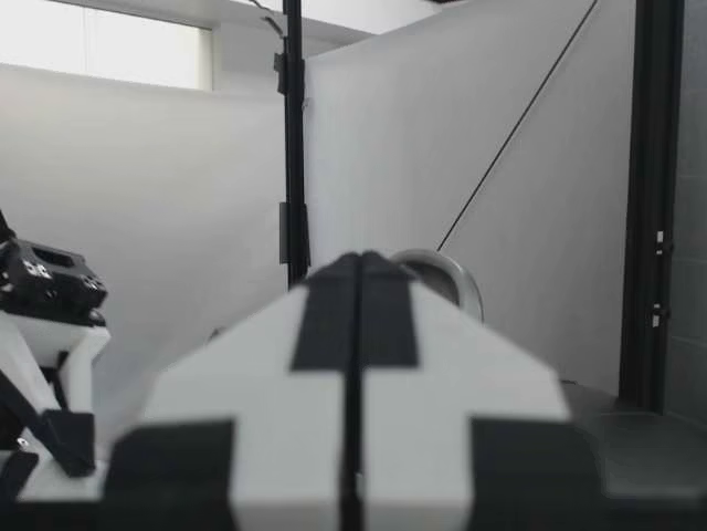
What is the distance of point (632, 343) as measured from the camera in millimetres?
450

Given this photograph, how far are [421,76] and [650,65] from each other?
0.331 m

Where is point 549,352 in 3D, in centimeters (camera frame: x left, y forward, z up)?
(-15.8, 56.0, -6.1)

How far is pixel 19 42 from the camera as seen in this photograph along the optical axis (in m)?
2.279

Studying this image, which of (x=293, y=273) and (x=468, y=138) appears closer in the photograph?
(x=468, y=138)

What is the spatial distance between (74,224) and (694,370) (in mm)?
878

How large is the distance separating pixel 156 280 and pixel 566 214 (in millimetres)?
690

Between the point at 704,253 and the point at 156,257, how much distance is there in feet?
2.646

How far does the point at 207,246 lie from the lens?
1.061 m

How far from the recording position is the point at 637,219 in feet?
1.466

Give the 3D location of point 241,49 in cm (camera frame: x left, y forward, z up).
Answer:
(40.9, 263.9, 84.8)

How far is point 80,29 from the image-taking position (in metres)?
2.326

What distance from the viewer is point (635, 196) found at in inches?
17.59

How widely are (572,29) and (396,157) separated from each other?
277 millimetres

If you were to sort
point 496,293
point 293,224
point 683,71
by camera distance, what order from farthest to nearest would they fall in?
point 293,224 → point 496,293 → point 683,71

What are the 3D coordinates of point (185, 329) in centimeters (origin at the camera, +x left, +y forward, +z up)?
(25.1, 106.8, -8.2)

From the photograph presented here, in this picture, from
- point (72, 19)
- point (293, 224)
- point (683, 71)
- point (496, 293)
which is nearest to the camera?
point (683, 71)

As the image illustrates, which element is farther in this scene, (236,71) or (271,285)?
(236,71)

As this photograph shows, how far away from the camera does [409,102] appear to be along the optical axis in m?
0.758

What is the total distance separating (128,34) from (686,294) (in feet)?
7.591

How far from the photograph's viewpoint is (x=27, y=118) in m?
1.013

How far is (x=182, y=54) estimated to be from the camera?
7.996 feet

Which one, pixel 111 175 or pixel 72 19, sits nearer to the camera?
pixel 111 175
